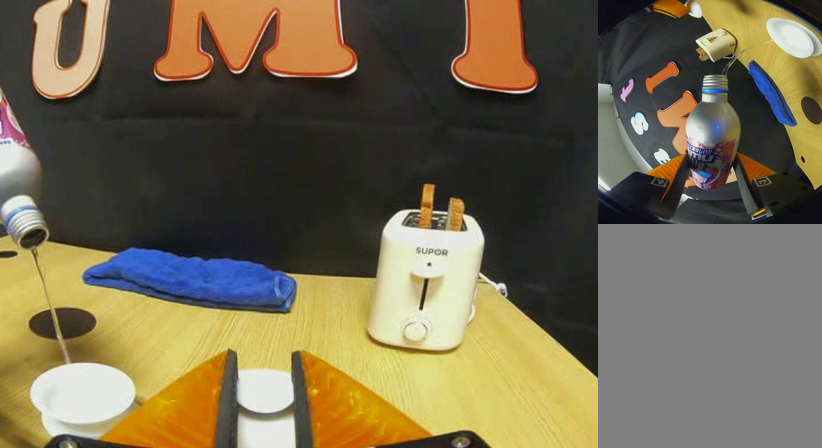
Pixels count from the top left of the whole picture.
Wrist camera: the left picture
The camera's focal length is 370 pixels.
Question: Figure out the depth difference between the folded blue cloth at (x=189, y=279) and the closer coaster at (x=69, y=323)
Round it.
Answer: Roughly 15 cm farther from the camera.

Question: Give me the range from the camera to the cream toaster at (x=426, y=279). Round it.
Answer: Maybe 37 cm.

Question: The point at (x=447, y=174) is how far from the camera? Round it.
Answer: Close to 54 cm.

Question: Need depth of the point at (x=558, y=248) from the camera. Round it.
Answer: Somewhere near 52 cm.

